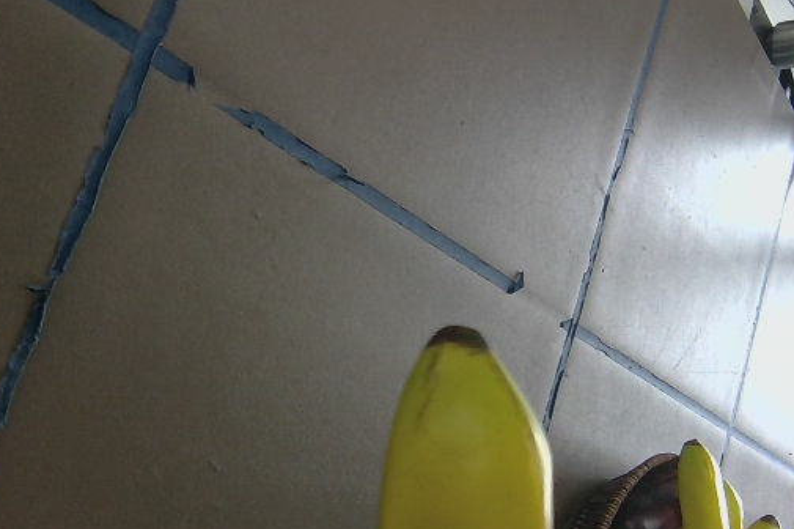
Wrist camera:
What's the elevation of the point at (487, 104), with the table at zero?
~0.000 m

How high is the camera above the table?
~0.301 m

